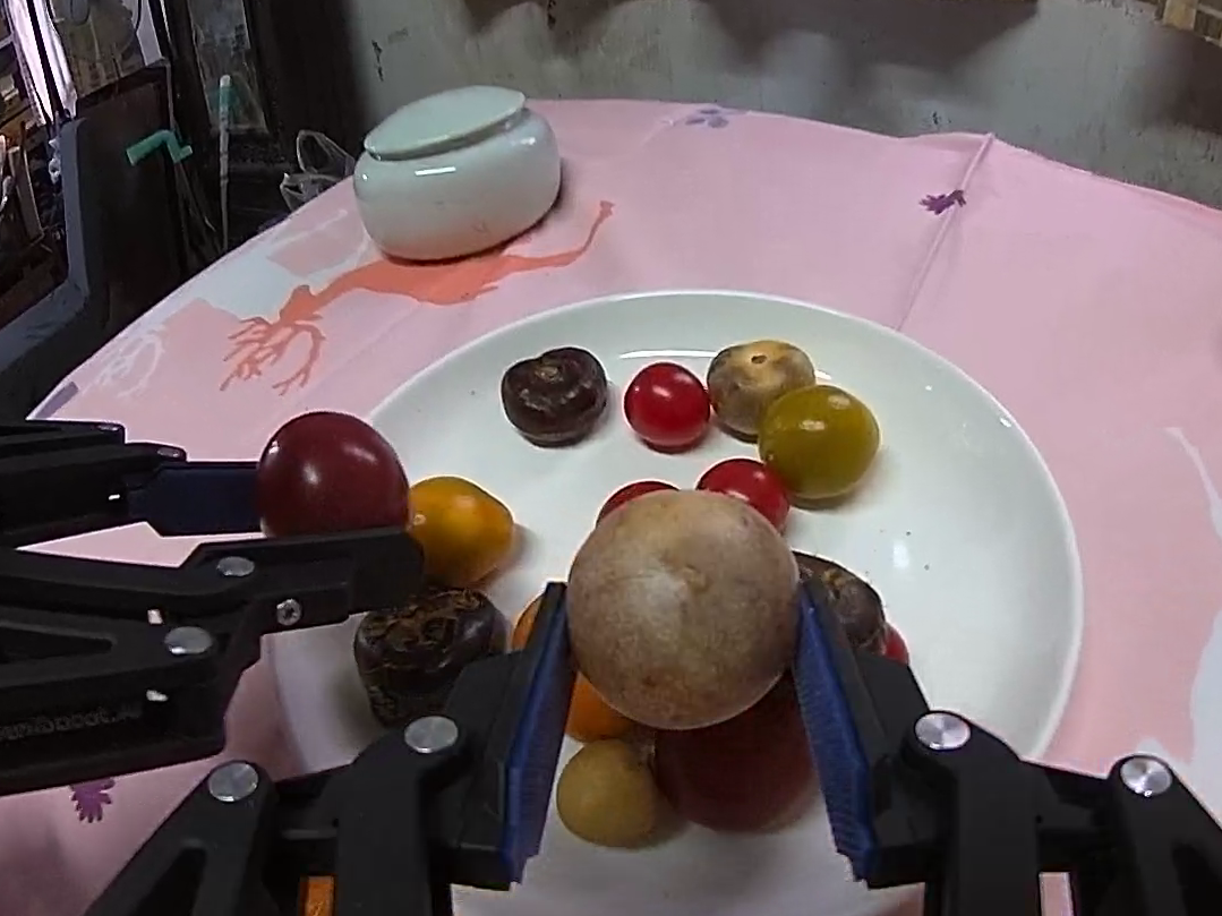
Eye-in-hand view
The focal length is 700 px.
Q1. If something were placed exactly halfway between the small round tan fruit seen at (x=683, y=588) and the orange seen at (x=462, y=532), would it appear to the right of the small round tan fruit seen at (x=683, y=588)?
A1. No.

Q2. To list the small round tan fruit seen at (x=683, y=588) after the orange seen at (x=462, y=532) when naming things across the image from one edge to the other, which edge, left or right, do you begin at?
A2. Left.

Q3. With depth measured from the camera, does `depth(the orange seen at (x=462, y=532)) > depth(the small round tan fruit seen at (x=683, y=588))` hold?
A3. Yes.

Q4. Placing a thin print of this photo face up on a lightbox and looking down, which side would the white plate seen at (x=959, y=527) appear on: left or right?
A4. Right.

